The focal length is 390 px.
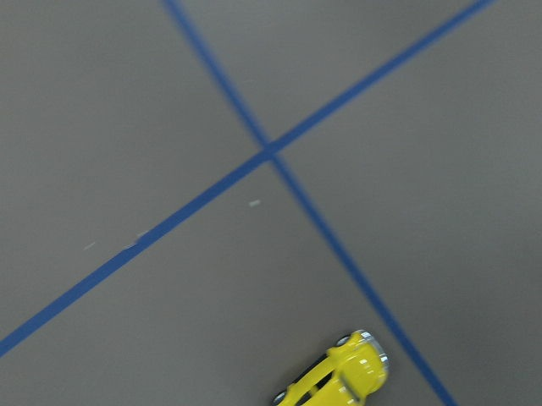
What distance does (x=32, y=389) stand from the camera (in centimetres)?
29.5

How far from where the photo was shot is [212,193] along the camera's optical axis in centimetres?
32.8

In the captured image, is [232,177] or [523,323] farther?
[523,323]

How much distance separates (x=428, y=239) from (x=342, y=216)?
0.09 meters

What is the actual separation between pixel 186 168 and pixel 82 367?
174mm

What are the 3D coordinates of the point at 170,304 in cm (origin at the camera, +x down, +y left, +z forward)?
(8.1, 8.1, 31.6)

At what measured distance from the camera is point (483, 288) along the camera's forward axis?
1.215 ft

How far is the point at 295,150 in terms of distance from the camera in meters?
0.34

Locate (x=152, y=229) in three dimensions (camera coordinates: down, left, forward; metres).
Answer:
(0.020, 0.095, 0.317)

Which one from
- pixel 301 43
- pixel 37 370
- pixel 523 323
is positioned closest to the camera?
pixel 37 370

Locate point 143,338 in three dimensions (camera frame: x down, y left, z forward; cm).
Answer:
(10.6, 10.1, 31.1)

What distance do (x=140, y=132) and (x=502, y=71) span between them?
350 millimetres

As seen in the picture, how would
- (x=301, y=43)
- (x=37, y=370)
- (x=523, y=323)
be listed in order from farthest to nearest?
(x=523, y=323)
(x=301, y=43)
(x=37, y=370)

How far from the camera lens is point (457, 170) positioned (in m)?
0.37

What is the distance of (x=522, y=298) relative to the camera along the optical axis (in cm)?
37.8

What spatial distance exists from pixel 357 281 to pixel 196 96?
0.21 meters

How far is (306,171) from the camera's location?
0.35 m

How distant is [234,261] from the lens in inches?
12.92

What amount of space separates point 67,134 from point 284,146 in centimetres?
17.5

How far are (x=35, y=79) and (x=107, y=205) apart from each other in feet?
0.37

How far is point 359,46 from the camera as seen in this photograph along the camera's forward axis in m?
0.36

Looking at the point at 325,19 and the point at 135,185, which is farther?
the point at 325,19

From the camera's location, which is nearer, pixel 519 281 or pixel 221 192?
pixel 221 192
